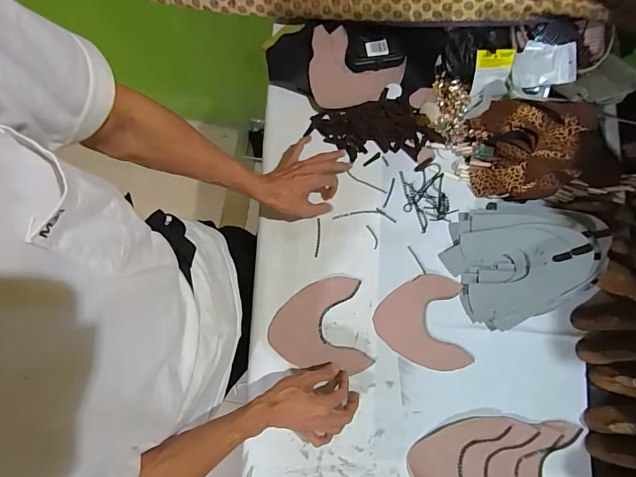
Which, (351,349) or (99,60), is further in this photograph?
(351,349)

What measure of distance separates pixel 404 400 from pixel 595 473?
0.329m

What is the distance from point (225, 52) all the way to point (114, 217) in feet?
3.664

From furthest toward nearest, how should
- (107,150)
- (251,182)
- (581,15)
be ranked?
(581,15) → (251,182) → (107,150)

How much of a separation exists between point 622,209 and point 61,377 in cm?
83.9

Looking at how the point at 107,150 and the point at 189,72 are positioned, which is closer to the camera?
the point at 107,150

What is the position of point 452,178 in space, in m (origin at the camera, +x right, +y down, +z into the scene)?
(0.255, -0.113, 0.695)

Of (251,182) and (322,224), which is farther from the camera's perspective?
(322,224)

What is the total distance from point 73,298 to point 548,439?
71.6 centimetres

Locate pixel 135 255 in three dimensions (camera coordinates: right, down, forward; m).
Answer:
(-0.164, 0.015, 0.329)

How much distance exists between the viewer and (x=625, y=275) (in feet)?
2.039

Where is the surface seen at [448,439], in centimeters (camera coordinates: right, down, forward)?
(21.4, 33.2, 60.3)

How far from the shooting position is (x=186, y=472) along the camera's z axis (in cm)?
41.3

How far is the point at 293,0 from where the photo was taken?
2.289ft

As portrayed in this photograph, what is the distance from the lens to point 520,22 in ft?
2.212

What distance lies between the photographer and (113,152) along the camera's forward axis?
1.264 feet

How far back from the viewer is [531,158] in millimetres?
621

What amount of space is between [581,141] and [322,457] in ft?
2.263

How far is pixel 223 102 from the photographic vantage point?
1.414 m

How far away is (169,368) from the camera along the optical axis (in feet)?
1.219

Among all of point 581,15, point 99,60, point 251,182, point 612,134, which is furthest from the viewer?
point 612,134

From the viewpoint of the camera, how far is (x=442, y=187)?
692mm

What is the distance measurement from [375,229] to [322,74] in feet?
1.005
